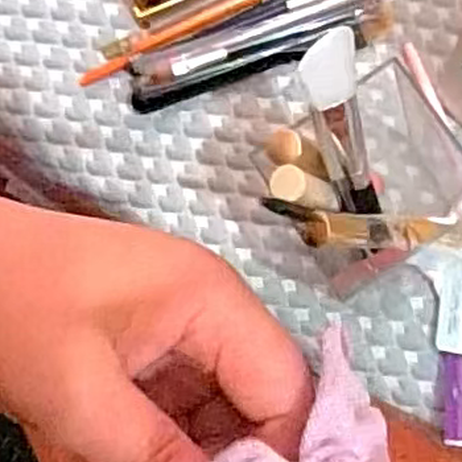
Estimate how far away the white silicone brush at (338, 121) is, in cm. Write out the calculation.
Edges: (326, 31), (353, 214)
True size across the view ≈ 7.8 cm
Size in pixels = √((353 − 326)² + (214 − 31)²) = 185 px
Focal length ≈ 780 px
Distance from the camera = focal length × true size ÷ size in pixels = 780 × 7.8 ÷ 185 = 32.9 cm
